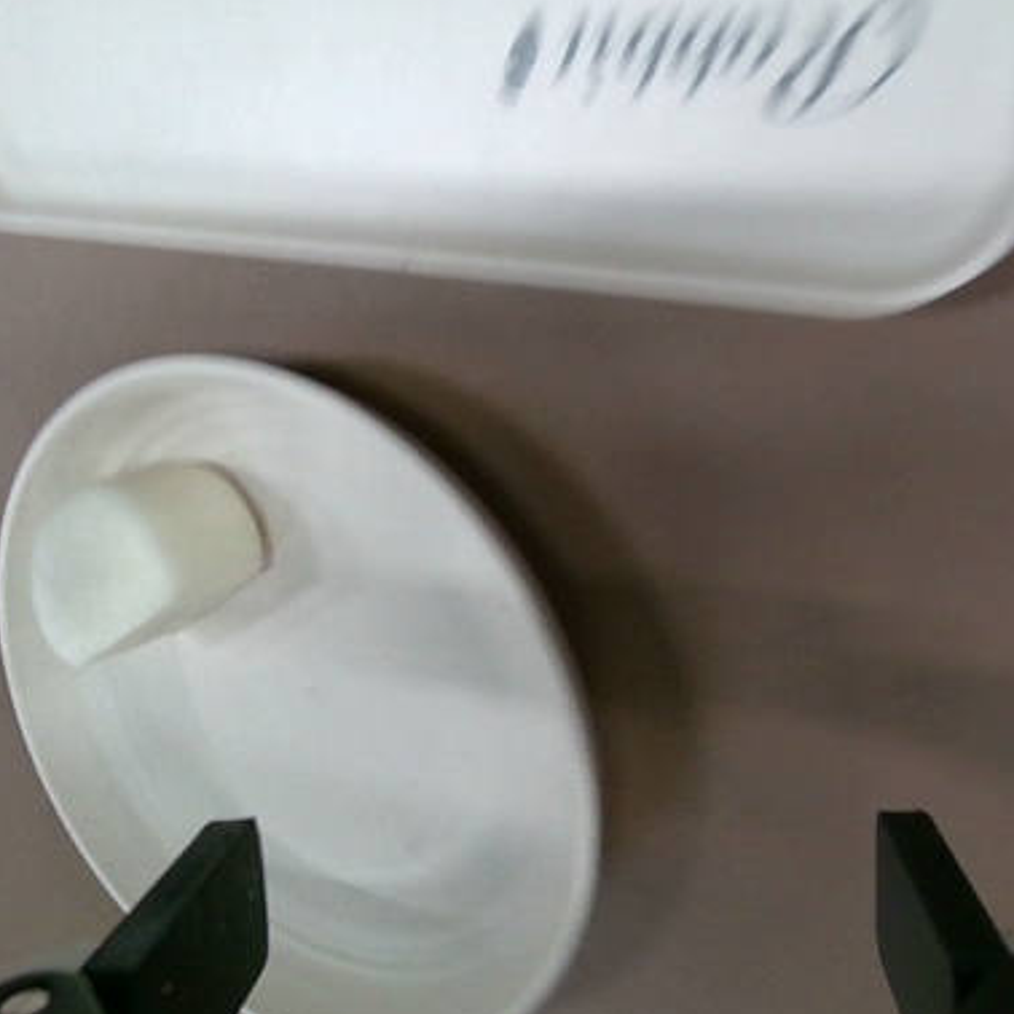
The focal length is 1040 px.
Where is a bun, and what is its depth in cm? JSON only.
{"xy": [151, 559], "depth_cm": 25.1}
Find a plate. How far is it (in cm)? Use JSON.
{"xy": [366, 773], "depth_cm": 28.2}
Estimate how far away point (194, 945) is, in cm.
12.5
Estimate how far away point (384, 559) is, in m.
0.26
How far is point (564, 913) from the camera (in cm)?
24.3
